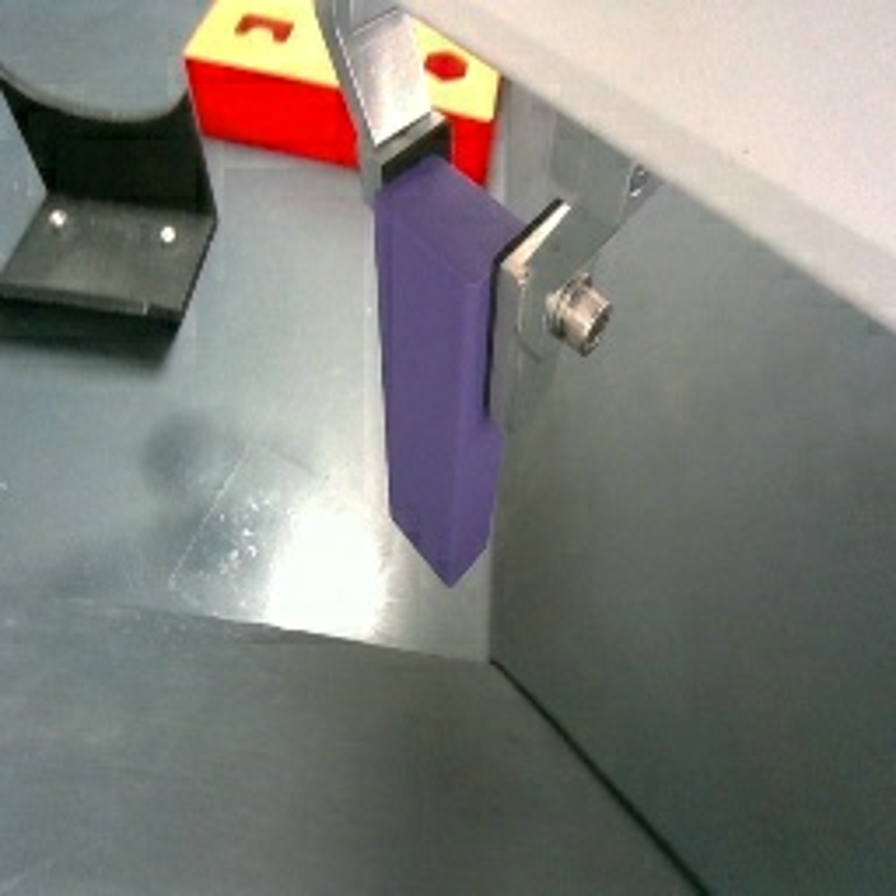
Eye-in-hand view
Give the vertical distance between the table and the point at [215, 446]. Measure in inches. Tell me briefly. Its height is 0.0 inches.
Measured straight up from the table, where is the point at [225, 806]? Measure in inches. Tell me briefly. It's 3.0 inches up.
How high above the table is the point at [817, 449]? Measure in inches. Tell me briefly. It's 4.7 inches up.
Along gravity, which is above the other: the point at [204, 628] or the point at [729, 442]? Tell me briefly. The point at [729, 442] is higher.
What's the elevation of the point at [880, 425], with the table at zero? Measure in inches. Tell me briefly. It's 5.2 inches up.
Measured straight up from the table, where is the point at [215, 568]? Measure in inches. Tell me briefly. Its height is 0.0 inches.
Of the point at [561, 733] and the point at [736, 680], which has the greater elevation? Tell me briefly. The point at [736, 680] is higher.
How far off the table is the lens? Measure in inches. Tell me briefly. It's 10.3 inches up.
